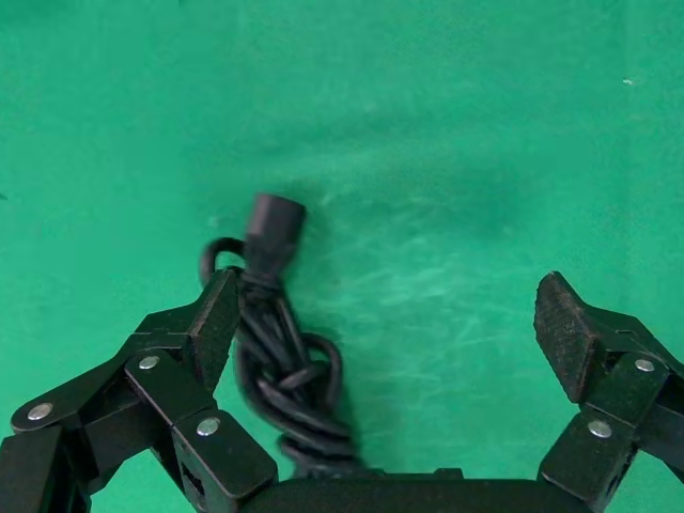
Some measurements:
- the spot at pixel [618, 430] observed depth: 8 cm.
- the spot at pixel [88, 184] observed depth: 21 cm.
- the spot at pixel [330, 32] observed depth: 19 cm.
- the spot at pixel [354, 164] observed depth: 20 cm.
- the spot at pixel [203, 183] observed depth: 21 cm.
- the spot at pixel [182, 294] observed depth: 21 cm.
